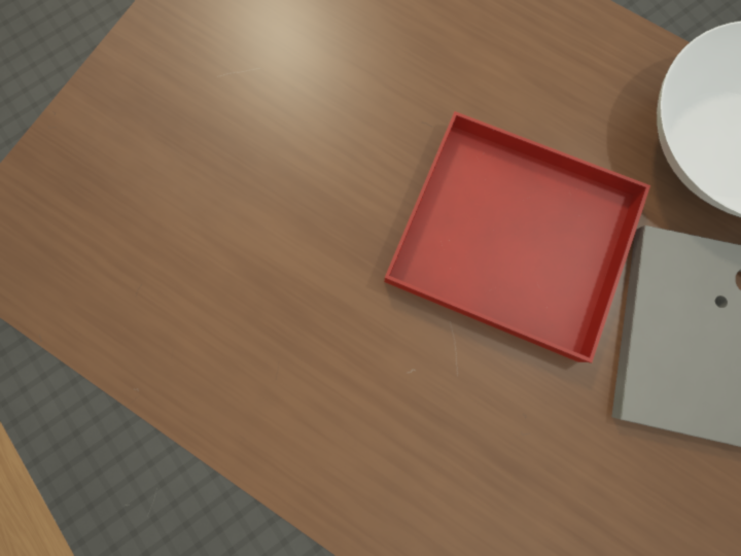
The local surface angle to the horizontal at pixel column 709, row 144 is 0°.
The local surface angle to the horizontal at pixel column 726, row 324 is 0°.
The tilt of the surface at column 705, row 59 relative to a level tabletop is 50°.
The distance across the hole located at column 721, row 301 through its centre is 8mm.
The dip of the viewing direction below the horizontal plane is 80°.
